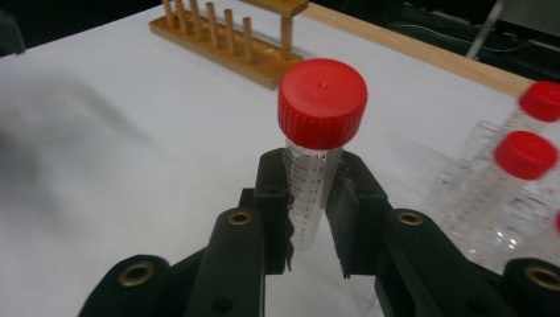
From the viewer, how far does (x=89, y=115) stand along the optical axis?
315mm

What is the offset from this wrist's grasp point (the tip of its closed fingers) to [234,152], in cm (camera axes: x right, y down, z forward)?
(-5.3, -1.2, 17.2)

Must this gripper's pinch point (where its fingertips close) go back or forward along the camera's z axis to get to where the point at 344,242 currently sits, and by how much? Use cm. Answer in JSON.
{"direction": "back", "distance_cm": 3.0}

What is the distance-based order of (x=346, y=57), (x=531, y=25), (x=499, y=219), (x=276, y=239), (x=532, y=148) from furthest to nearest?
(x=531, y=25)
(x=346, y=57)
(x=499, y=219)
(x=532, y=148)
(x=276, y=239)

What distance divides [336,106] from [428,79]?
373 millimetres

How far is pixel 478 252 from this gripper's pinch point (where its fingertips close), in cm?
11.5

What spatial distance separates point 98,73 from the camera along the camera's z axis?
36.8cm

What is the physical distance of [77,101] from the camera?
33.1 cm

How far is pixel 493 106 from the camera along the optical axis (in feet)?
1.111

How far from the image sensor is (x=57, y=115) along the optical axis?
12.36 inches

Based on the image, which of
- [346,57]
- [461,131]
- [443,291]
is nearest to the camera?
[443,291]

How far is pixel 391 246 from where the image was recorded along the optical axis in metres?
0.066

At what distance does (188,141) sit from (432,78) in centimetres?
31.7

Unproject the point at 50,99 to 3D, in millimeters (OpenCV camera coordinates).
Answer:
(-266, -68, 331)

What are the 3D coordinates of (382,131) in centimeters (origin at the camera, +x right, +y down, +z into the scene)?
(11.0, -2.9, 30.8)

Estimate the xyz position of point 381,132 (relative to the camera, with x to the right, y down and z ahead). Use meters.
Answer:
(0.109, -0.027, 0.307)

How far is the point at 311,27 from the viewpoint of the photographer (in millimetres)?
461

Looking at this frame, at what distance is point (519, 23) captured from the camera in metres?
1.318

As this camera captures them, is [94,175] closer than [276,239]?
No

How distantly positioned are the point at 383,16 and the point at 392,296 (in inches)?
69.16

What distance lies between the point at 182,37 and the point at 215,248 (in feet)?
1.342

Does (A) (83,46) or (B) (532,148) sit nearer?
(B) (532,148)

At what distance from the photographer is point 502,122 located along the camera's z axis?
0.321m

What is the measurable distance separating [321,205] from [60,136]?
0.315m

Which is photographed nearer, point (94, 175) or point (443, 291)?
point (443, 291)

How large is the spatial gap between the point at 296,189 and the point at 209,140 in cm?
22.5

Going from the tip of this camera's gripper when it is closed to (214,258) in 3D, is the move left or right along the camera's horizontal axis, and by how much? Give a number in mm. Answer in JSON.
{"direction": "left", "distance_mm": 22}
